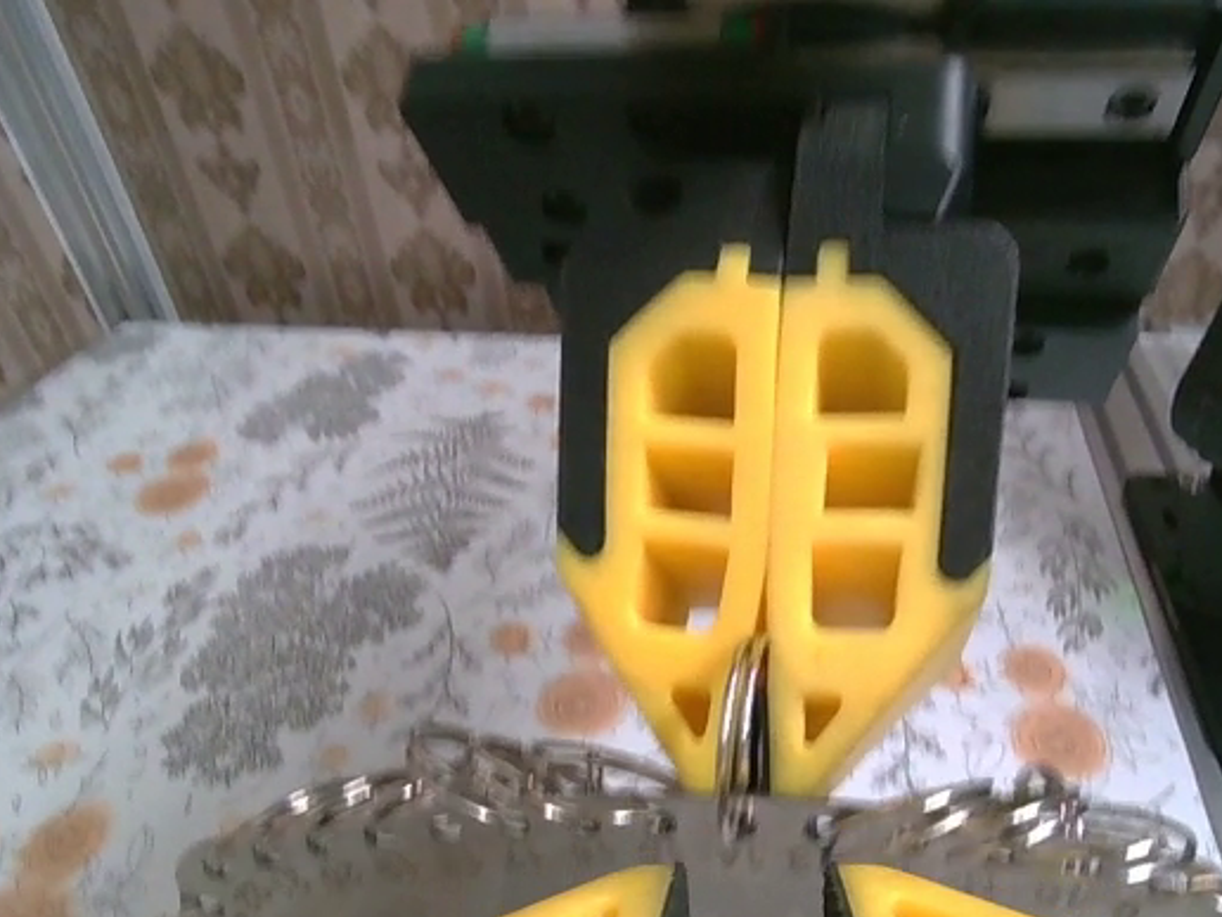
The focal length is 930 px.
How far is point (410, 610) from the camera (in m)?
0.450
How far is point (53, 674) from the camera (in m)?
0.418
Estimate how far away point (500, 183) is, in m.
0.123
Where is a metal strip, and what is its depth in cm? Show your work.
Location: (24, 69)
Endpoints: (31, 179), (105, 146)
Apparent span = √((105 − 31)² + (179 − 146)²) = 81 px
Real span ≈ 5.5 cm
Distance = focal length × real span ÷ apparent span = 930 × 5.5 ÷ 81 = 63.1 cm
